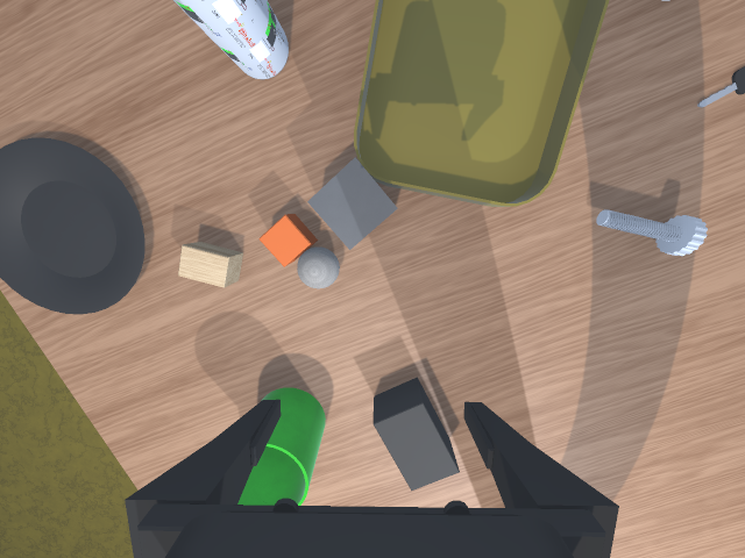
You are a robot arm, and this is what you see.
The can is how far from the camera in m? 0.224
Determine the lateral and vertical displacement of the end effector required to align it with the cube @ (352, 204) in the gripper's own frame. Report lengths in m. 0.018 to the left, 0.085 up
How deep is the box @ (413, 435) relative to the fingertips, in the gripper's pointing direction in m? 0.181
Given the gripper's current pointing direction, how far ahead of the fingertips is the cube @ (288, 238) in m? 0.191
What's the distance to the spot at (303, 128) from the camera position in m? 0.307
